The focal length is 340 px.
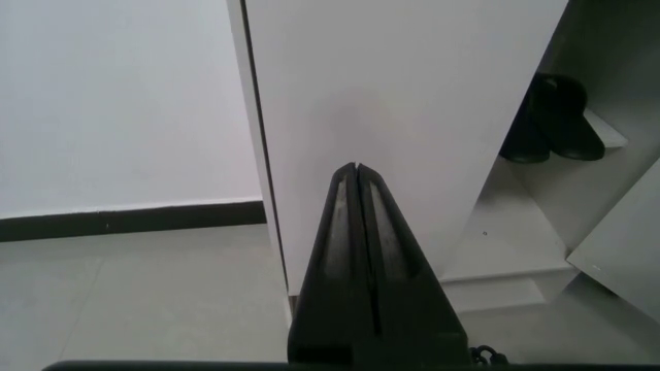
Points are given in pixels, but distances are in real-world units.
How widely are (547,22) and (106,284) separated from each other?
2.578 feet

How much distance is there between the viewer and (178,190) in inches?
26.80

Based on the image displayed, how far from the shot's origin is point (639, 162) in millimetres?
430

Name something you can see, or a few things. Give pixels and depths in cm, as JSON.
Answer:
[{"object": "black slippers", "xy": [553, 117], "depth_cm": 44.9}]

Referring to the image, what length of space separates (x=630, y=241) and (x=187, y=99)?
677 mm

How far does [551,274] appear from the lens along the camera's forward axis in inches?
23.68

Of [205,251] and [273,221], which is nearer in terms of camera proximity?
[273,221]

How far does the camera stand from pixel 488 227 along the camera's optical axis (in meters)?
0.59

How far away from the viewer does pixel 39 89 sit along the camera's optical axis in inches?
20.15

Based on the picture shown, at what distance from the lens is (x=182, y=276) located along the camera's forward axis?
0.67 meters

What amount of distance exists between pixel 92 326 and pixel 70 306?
6.8cm

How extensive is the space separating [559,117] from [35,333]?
0.91 metres

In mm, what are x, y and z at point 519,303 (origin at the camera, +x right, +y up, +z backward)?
(354, -211, -623)

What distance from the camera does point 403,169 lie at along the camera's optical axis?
1.082ft

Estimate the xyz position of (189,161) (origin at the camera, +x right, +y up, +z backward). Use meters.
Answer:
(-0.261, 0.054, -0.633)

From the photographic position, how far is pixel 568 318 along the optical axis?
2.049 feet

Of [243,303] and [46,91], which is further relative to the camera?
[243,303]

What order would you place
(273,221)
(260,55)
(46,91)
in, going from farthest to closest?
(46,91) > (273,221) > (260,55)
